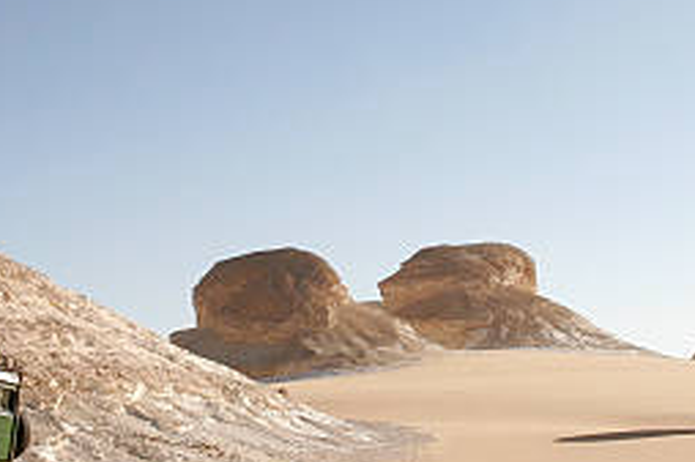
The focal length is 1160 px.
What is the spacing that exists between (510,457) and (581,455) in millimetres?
1824

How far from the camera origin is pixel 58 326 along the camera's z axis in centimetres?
2896

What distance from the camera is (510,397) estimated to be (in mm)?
54046

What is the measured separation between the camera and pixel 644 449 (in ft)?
104

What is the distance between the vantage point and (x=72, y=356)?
27610mm

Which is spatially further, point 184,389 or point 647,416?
point 647,416

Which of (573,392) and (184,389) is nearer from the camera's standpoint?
(184,389)

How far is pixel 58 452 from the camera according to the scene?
23423 millimetres

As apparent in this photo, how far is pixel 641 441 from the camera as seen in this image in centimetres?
3363

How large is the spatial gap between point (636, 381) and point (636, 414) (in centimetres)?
1161

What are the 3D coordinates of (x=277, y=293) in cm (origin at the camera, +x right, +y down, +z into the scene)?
(-472, 416, 7731)

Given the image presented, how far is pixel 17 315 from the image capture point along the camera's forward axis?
28351 millimetres

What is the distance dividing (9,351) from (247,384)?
9022 millimetres

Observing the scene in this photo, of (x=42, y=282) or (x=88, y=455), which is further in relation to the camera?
(x=42, y=282)

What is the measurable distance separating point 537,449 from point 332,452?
6.25 meters

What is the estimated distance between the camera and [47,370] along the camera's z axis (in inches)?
1032

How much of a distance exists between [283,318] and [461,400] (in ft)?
82.5

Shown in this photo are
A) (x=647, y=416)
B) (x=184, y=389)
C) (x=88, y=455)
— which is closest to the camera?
(x=88, y=455)

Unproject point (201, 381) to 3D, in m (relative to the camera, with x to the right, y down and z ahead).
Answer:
(-3.90, 3.97, 30.70)

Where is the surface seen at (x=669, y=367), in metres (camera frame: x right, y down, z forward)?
(17.86, 7.58, 67.15)

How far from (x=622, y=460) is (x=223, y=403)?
10.1 m

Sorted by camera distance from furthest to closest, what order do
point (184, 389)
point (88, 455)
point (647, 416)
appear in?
point (647, 416) > point (184, 389) > point (88, 455)

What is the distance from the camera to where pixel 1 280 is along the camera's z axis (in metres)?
29.8
